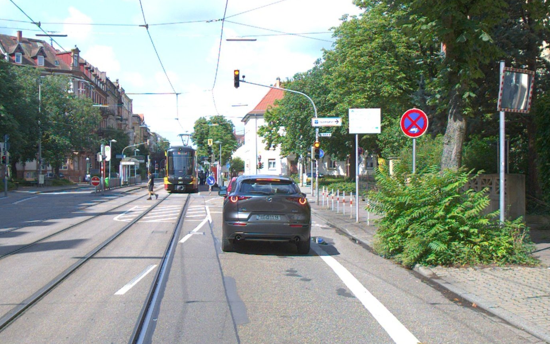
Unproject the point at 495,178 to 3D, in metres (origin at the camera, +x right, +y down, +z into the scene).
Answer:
(6.20, 0.19, 18.35)

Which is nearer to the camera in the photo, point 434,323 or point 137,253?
point 434,323

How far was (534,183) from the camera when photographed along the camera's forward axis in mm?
18122

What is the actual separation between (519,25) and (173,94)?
21302mm

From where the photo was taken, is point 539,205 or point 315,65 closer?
point 539,205

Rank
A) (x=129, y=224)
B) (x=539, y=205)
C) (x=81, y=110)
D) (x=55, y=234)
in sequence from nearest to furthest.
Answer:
(x=55, y=234)
(x=539, y=205)
(x=129, y=224)
(x=81, y=110)

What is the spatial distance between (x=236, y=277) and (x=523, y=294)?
403cm

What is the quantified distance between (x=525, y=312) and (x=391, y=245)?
4967 mm

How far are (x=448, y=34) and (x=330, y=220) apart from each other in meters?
11.3

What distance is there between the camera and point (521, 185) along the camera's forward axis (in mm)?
17259

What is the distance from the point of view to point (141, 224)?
19187mm

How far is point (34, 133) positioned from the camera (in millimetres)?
57966

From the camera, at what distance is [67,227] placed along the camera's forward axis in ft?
59.3

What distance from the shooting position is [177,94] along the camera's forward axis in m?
35.4

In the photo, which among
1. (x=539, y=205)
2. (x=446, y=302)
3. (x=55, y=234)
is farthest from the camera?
(x=539, y=205)

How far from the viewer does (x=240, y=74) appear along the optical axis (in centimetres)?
3228

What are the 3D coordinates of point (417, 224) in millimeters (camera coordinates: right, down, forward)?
(2618, 913, 11940)

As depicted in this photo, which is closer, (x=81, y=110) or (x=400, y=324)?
(x=400, y=324)

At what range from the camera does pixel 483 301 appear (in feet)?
28.0

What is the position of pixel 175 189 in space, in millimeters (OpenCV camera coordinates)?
(-7499, 1218, 47916)

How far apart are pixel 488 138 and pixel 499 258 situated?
472 inches

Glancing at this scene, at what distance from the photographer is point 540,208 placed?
57.4 feet

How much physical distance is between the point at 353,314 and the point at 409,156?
747 inches
